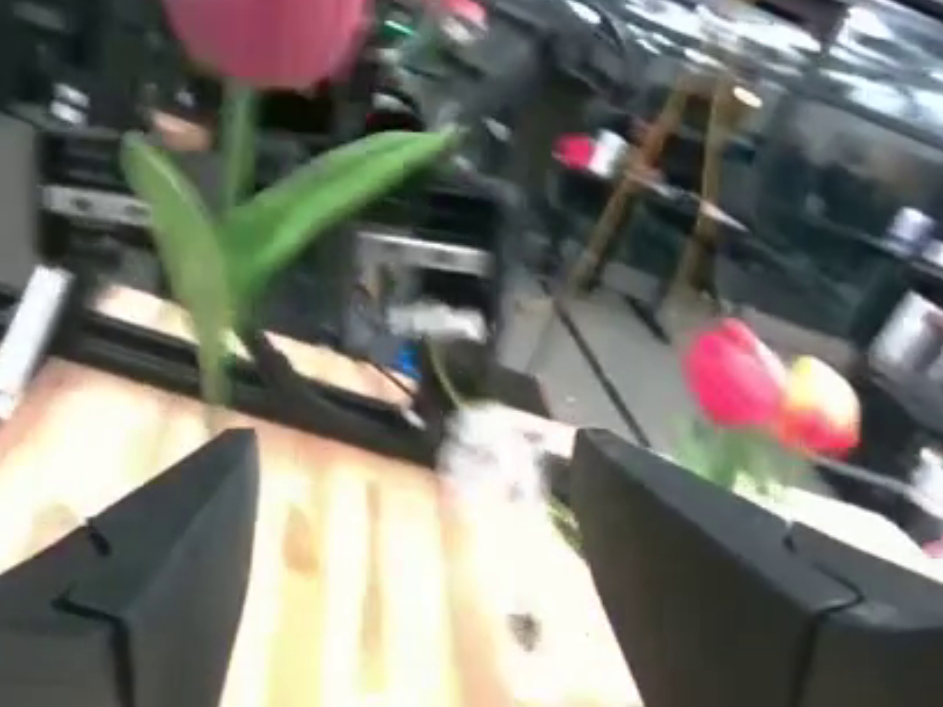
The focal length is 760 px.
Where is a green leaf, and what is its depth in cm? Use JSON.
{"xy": [353, 175], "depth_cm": 22.8}
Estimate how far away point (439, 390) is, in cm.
71.5
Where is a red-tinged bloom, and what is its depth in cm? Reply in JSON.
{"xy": [733, 369], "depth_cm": 33.9}
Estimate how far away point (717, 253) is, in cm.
456.5
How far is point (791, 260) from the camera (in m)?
4.799
